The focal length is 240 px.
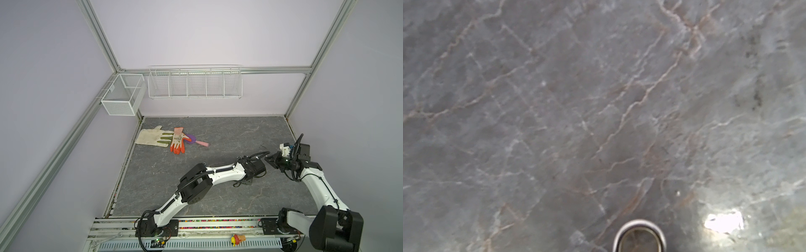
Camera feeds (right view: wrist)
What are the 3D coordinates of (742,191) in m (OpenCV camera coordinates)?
(0.053, 0.023, 0.085)

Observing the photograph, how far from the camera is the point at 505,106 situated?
96mm

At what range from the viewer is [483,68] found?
9.6 cm

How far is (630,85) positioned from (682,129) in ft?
0.081

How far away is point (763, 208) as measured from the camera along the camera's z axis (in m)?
0.084

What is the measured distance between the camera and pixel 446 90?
0.323 ft

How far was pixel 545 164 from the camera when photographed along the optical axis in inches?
3.74

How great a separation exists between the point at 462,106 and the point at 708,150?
0.094 metres

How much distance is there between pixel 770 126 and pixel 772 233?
3.9 centimetres

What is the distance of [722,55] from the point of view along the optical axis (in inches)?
3.31

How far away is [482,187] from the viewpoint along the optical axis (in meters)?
0.099

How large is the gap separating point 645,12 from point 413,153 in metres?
0.101

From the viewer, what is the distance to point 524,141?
9.6 centimetres

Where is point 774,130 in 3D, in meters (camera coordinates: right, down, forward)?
(0.063, 0.001, 0.083)

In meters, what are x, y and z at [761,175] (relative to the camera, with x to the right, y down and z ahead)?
(0.060, 0.018, 0.084)

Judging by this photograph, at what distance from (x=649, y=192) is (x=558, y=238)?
0.040 meters

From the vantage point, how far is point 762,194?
84 mm

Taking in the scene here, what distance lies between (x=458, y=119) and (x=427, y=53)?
2.4 cm
